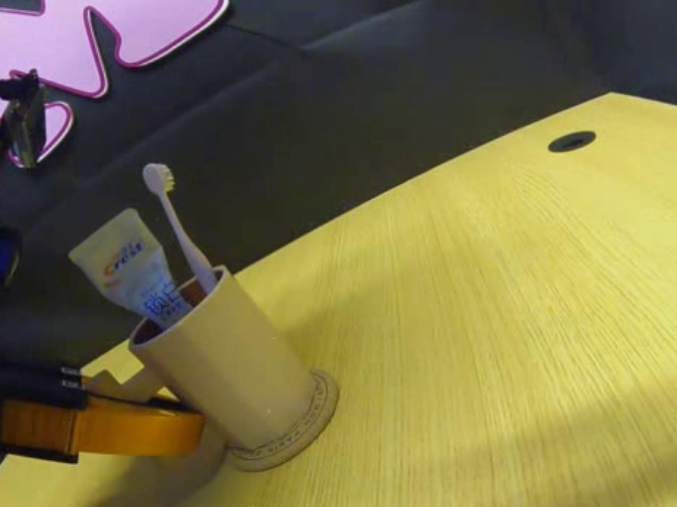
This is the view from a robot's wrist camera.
Compared with the coaster seen at (x=303, y=428), is pixel (x=125, y=63) farther from the camera? (Y/N) Y
Camera-to-pixel (x=614, y=485) range in centimeters? No need to be exact. 12
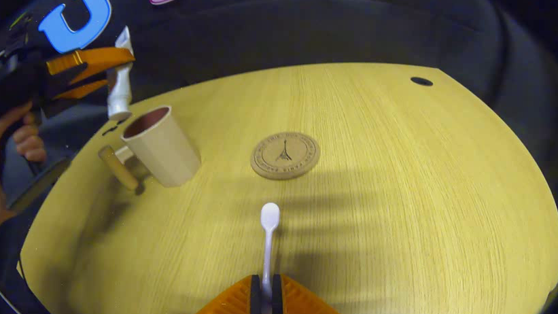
Compared with pixel (x=247, y=81), is the cup seen at (x=161, y=147) farther from the camera? (Y/N) N
Camera-to-pixel (x=371, y=253) range in centimeters? No need to be exact. 16
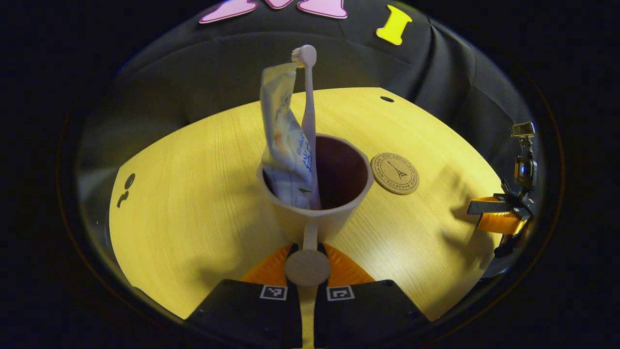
Compared with pixel (x=234, y=191), is pixel (x=417, y=124) farther from the camera? (Y/N) Y
Camera-to-coaster seen at (x=395, y=173) range in centimeters? No need to be exact. 22
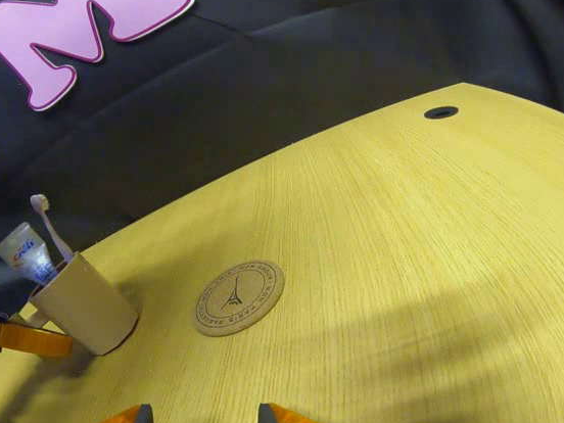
Compared with pixel (x=77, y=135), is the coaster seen at (x=237, y=297) farther from the camera? (Y/N) N
Camera-to-cup seen at (x=87, y=306) range in centimeters? No need to be exact. 24
